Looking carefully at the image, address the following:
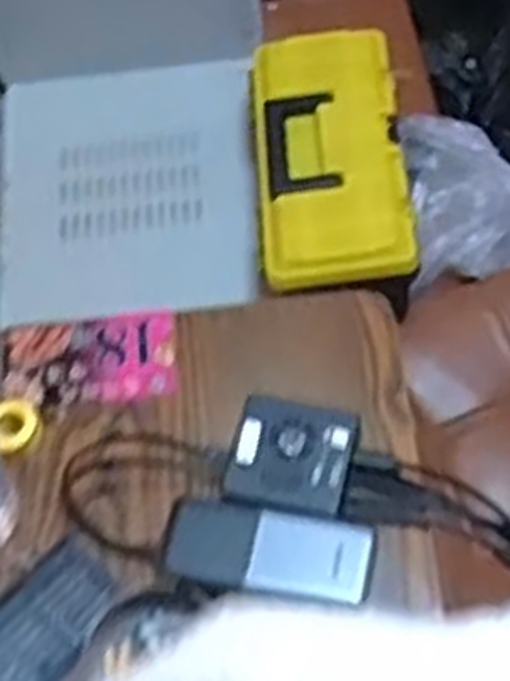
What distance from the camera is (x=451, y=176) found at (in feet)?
4.06

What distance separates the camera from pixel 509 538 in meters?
0.80

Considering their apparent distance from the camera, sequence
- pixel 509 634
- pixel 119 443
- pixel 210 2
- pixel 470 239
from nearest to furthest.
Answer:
pixel 509 634 < pixel 119 443 < pixel 470 239 < pixel 210 2

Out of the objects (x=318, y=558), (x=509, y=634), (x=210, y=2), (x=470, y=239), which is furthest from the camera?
(x=210, y=2)

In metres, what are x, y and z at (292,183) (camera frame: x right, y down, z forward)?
(0.036, -0.149, 1.149)

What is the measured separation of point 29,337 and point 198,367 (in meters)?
0.12

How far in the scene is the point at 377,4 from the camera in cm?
140.1

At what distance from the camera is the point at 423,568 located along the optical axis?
79.9 centimetres

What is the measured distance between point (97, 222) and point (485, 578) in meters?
0.66

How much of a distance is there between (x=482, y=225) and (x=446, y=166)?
7.3 centimetres

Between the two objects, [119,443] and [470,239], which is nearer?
[119,443]

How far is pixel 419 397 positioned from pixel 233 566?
47.6 cm

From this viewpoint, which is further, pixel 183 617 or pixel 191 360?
pixel 191 360

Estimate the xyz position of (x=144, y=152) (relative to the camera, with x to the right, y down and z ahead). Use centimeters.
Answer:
(-12.2, -20.8, 135.5)

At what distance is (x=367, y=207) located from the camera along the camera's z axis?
1105 millimetres

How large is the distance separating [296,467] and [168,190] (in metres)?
0.60

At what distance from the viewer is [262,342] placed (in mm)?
882

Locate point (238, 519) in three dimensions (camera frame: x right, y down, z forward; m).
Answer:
(-0.009, 0.109, 0.772)

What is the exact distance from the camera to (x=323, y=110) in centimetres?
119.7

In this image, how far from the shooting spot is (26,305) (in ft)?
4.10

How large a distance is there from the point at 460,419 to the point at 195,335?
1.258ft

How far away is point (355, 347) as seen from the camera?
869mm

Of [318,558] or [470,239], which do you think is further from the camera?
[470,239]
